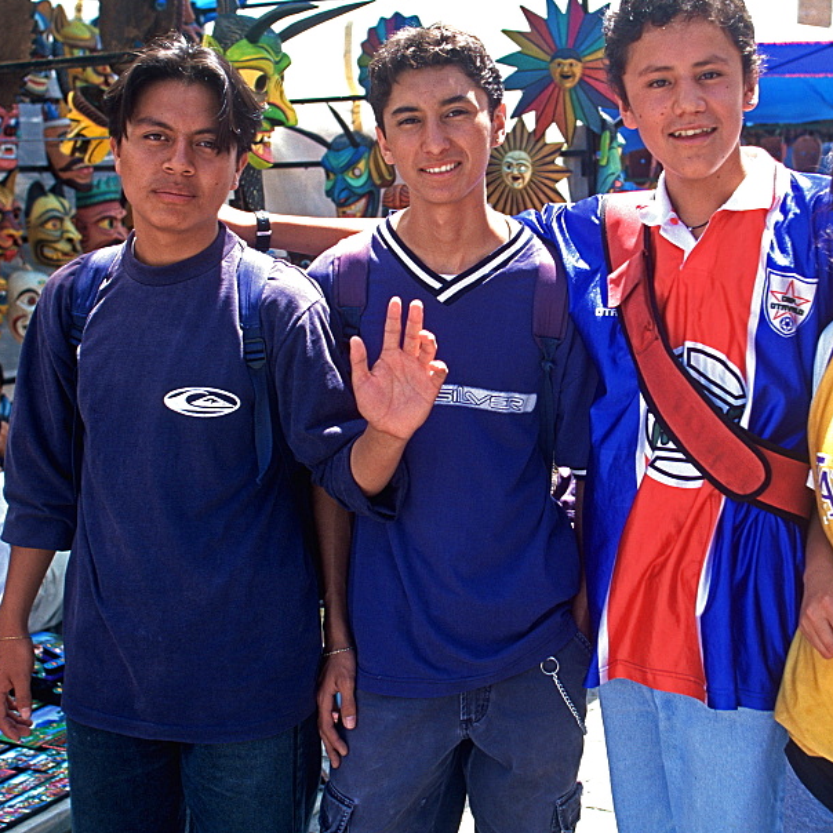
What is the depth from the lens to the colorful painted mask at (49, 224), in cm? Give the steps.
Opposite edges: (34, 181), (61, 266)
Real span across the view ≈ 39.9 cm
Span in the image = √((61 − 34)² + (266 − 181)²) = 89 px
Focal length ≈ 1100 px
Depth = focal length × real span ÷ span in the image = 1100 × 39.9 ÷ 89 = 493.1 cm
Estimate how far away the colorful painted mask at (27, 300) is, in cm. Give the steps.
Opposite edges: (45, 273), (17, 341)
Real span across the view ≈ 32.7 cm
Span in the image = √((45 − 17)² + (341 − 273)²) = 74 px
Depth = focal length × real span ÷ span in the image = 1100 × 32.7 ÷ 74 = 486.1 cm
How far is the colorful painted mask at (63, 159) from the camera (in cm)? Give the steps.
Opposite edges: (48, 120), (82, 191)
Real span across the view ≈ 35.2 cm
Span in the image = √((82 − 48)² + (191 − 120)²) = 79 px
Depth = focal length × real span ÷ span in the image = 1100 × 35.2 ÷ 79 = 490.1 cm
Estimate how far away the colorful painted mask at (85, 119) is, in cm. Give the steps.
Opposite edges: (96, 84), (84, 162)
Real span across the view ≈ 28.7 cm
Span in the image = √((96 − 84)² + (162 − 84)²) = 79 px
Depth = focal length × real span ÷ span in the image = 1100 × 28.7 ÷ 79 = 399.6 cm
